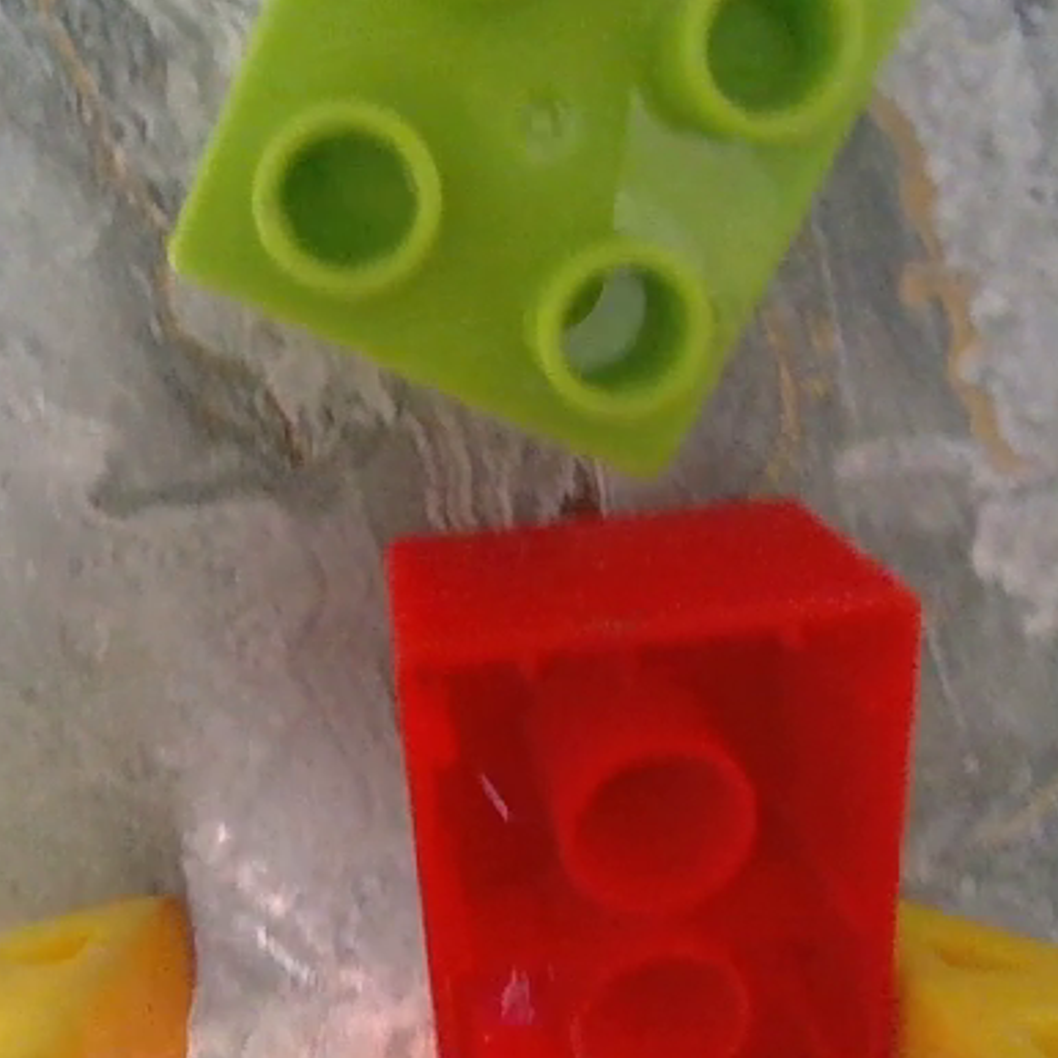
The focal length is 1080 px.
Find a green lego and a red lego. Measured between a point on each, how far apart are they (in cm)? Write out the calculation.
Green lego: at (544, 102), depth ~ 5.6 cm
Red lego: at (661, 705), depth ~ 6.4 cm
Difference in the image plane ~ 3.4 cm
Depth difference = 6.4 - 5.6 = 0.8 cm
Straight-line distance = sqrt(difference in the image plane**2 + depth difference**2) = sqrt(3.4**2 + 0.8**2) = 3.5 cm
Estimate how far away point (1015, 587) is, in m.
0.09
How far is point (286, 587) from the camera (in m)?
0.09
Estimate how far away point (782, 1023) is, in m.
0.07
